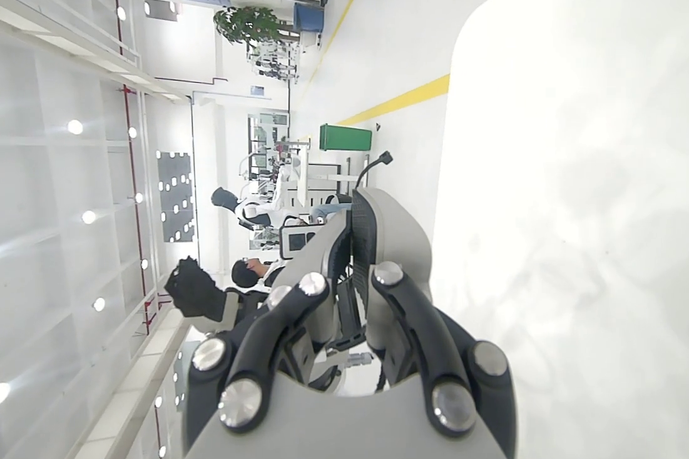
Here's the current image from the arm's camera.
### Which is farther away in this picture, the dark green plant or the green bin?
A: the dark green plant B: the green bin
A

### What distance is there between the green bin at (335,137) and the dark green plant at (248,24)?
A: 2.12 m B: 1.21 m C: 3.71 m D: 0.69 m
C

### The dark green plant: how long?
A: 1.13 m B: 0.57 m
A

